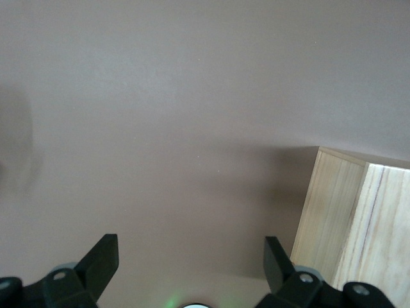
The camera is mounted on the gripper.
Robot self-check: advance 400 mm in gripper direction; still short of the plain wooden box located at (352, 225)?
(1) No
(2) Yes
(1)
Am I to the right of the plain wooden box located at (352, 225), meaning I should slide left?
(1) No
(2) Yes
(1)
